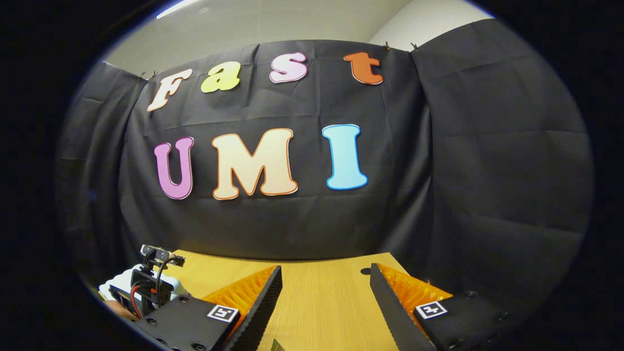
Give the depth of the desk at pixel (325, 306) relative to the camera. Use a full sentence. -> From the viewpoint of this photo, the desk at pixel (325, 306) is 40.9 cm away.
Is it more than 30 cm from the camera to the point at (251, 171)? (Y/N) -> Y.
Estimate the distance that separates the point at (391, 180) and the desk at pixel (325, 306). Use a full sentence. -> Between the point at (391, 180) and the desk at pixel (325, 306), the distance is 62.7 cm.
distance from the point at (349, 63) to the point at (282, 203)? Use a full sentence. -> The 3D distance between the point at (349, 63) and the point at (282, 203) comes to 87.3 cm.
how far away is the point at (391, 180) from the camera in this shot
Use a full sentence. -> The camera is separated from the point at (391, 180) by 74.2 cm.
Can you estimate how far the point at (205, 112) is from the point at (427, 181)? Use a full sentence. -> The point at (427, 181) and the point at (205, 112) sit about 116.8 cm from each other.
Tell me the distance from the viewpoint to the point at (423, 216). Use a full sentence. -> Relative to the camera, the point at (423, 216) sits at a depth of 75.8 cm.
